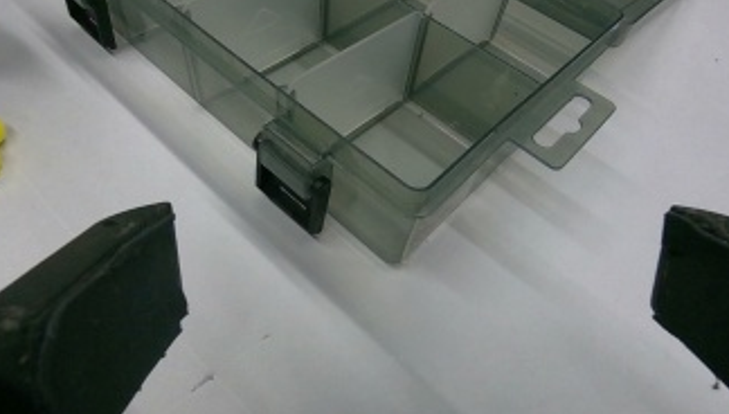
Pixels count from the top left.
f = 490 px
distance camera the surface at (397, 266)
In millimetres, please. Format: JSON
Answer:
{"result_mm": 155}
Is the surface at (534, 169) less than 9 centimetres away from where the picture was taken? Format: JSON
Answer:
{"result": false}
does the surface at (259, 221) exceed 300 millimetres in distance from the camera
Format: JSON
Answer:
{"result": false}
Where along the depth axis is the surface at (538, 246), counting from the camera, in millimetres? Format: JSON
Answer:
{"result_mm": 165}
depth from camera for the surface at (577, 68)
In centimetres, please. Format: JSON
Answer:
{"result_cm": 16.5}
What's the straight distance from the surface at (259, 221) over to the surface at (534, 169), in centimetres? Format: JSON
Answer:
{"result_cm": 10.4}
